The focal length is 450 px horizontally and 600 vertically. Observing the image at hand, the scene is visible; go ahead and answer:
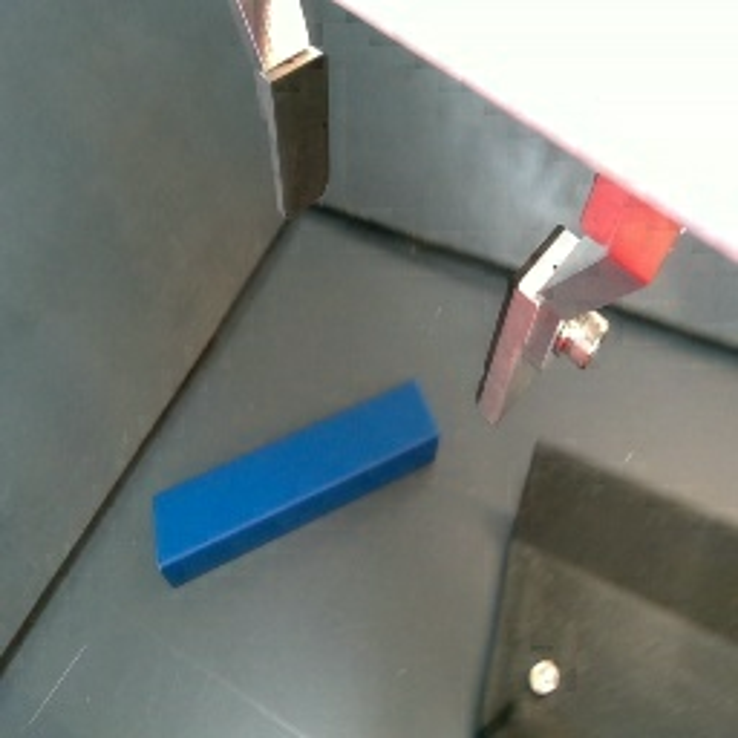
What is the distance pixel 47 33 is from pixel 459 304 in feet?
0.902

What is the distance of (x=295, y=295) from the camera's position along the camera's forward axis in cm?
32.4

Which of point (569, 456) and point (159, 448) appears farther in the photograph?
point (159, 448)

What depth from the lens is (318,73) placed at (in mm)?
118

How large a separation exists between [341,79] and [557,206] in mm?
176

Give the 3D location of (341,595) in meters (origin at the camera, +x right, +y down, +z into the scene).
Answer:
(-0.009, 0.084, 0.226)

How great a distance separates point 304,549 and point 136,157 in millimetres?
205

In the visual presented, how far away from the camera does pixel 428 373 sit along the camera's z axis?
11.41 inches

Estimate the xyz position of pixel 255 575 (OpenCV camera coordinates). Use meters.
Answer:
(-0.054, 0.078, 0.231)

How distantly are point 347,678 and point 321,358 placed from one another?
0.477 feet

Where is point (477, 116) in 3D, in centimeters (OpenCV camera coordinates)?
(8.3, -13.6, 31.9)

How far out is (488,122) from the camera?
31.7 centimetres

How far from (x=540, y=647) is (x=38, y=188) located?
12.07 inches

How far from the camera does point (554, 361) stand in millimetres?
292

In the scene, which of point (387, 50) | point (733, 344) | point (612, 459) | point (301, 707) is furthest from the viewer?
point (387, 50)

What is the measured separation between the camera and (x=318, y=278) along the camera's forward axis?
332mm

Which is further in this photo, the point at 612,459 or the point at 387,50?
the point at 387,50

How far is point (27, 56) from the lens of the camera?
0.242 meters

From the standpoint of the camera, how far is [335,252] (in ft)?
1.134

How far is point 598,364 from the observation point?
0.290m

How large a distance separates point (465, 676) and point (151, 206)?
265mm

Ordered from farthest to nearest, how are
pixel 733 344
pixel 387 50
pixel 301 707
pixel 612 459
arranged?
pixel 387 50, pixel 733 344, pixel 612 459, pixel 301 707

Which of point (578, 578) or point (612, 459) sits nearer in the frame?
point (578, 578)
